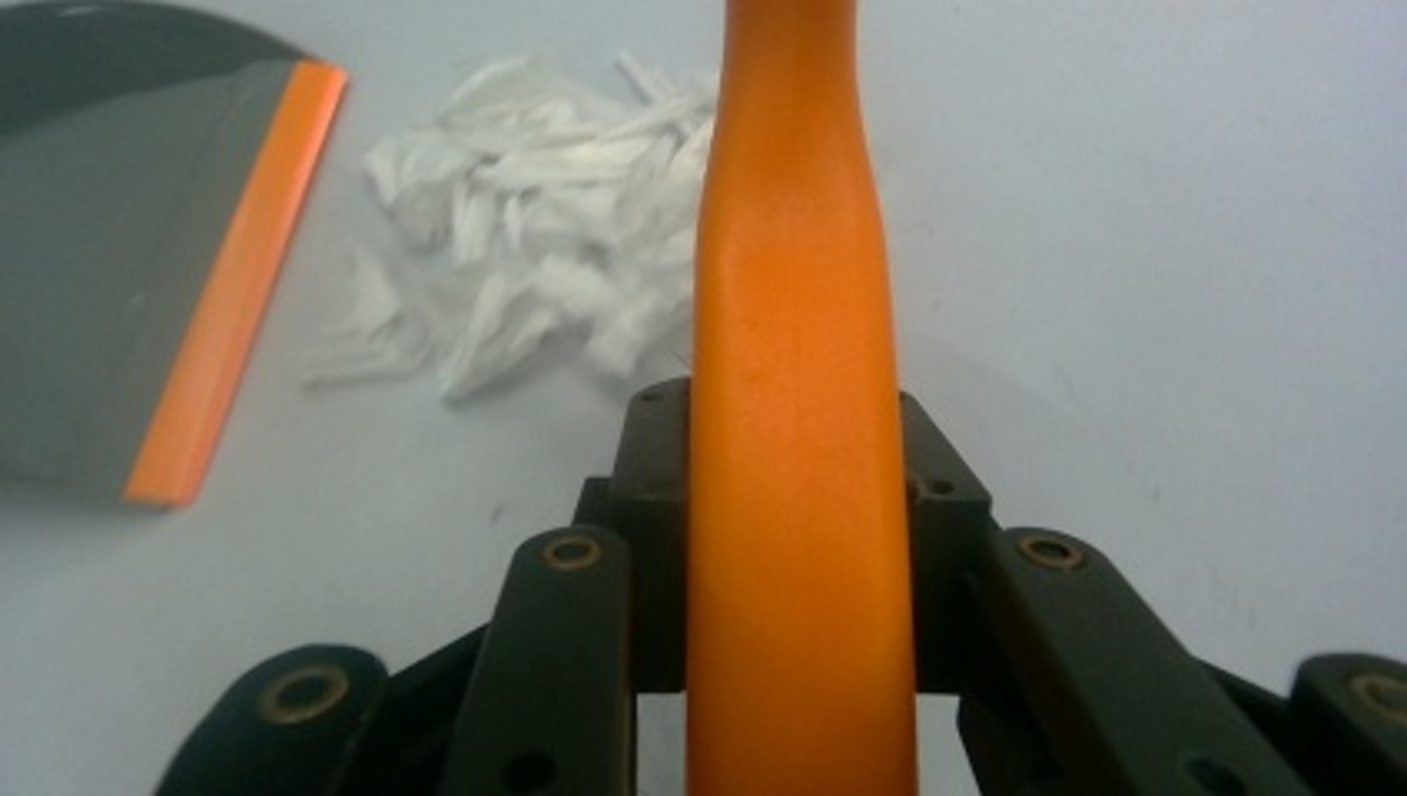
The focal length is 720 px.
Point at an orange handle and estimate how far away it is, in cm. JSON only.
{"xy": [798, 532], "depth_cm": 7.4}
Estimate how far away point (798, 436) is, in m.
0.078
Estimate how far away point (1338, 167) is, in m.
0.227
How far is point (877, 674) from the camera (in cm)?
6.9
